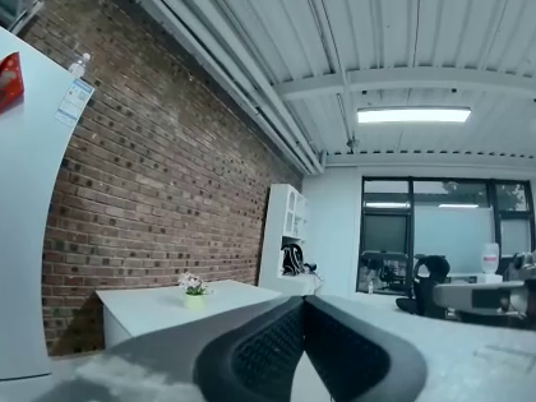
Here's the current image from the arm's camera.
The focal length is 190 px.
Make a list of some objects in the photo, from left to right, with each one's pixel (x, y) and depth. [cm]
flower pot: [192, 301], 89.1 cm
white cabinet: [286, 220], 231.2 cm
black backpack: [294, 263], 240.1 cm

